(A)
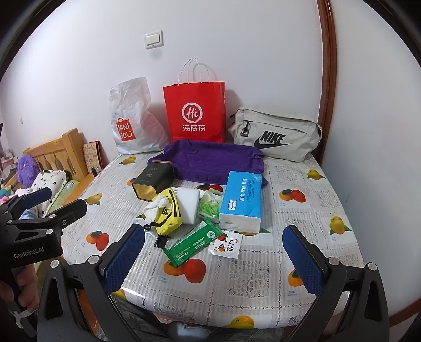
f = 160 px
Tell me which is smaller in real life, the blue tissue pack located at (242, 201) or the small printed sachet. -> The small printed sachet.
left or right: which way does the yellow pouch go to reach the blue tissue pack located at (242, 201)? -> Right.
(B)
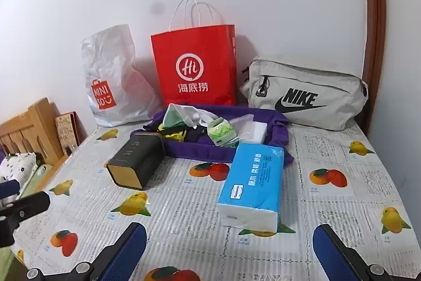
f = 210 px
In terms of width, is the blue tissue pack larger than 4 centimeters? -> Yes.
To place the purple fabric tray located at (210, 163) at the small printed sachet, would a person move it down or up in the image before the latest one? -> Down.
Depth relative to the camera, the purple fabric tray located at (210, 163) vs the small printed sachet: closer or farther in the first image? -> Farther.
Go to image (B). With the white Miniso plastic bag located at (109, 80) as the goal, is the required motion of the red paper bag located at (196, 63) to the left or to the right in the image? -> Left.
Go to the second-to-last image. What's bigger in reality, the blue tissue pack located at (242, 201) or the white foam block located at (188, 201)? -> The blue tissue pack.
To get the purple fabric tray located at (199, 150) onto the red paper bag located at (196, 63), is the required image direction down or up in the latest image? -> Up.
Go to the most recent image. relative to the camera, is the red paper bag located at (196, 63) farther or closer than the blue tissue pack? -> Farther.
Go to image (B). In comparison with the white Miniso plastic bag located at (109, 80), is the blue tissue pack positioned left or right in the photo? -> Right.
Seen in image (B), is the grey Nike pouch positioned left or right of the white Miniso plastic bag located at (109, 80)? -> Right.
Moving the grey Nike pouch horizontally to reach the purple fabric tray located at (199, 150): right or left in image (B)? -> Left.
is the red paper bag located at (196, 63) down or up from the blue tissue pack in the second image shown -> Up.
